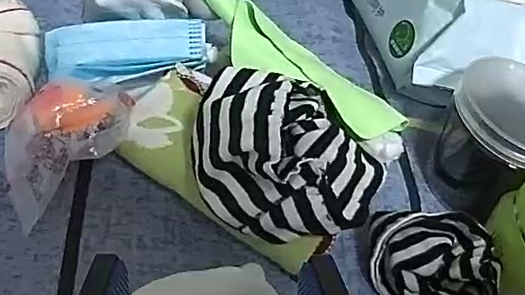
[request] If a marble started at the blue face mask and rolled straight toward the left edge of the photo, would it cross the photo's centre line?
[reply] no
[request] Which way should the blue face mask slide to reach the farther side edge of the photo, left or right?
[reply] right
